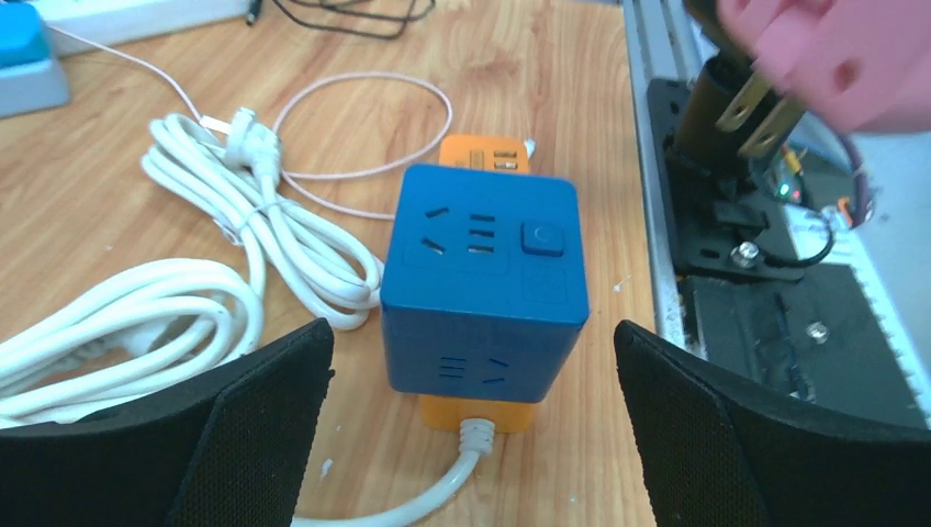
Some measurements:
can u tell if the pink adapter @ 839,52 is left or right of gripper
right
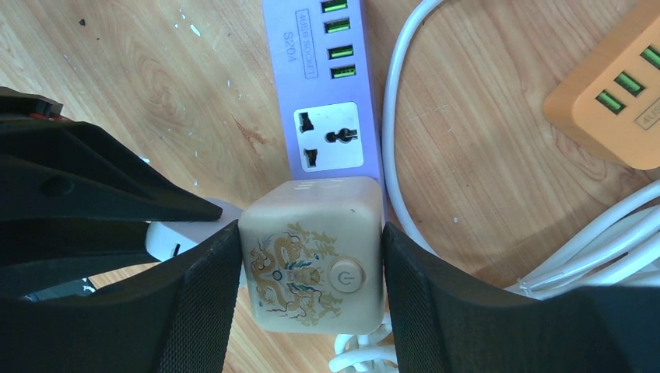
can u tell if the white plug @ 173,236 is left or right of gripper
left
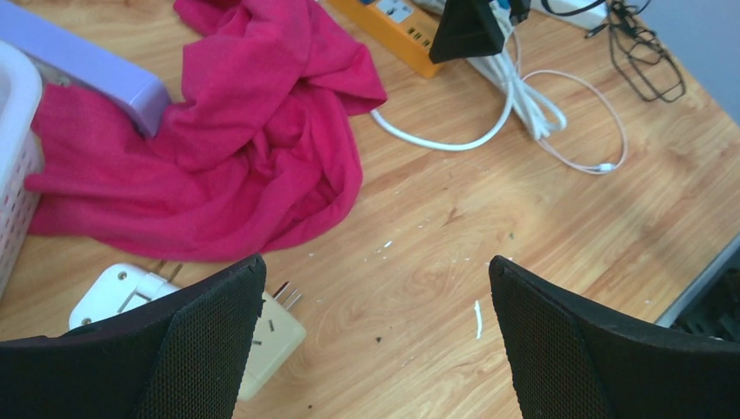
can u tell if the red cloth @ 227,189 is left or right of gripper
left
